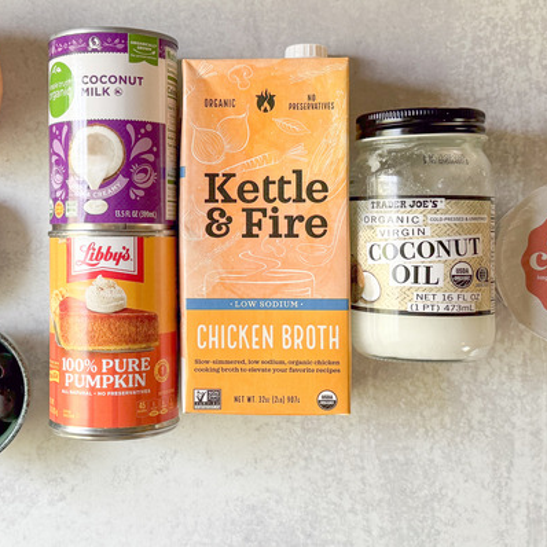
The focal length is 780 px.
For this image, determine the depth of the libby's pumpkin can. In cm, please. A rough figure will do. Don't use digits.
forty-two centimetres
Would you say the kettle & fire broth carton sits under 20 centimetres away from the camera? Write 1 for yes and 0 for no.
0
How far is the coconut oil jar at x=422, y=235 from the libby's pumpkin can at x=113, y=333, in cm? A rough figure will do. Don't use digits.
seventeen centimetres
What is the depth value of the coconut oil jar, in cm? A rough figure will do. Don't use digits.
forty-two centimetres
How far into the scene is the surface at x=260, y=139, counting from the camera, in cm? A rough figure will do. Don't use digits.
forty-four centimetres
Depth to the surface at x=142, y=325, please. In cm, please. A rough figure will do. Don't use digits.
forty-three centimetres
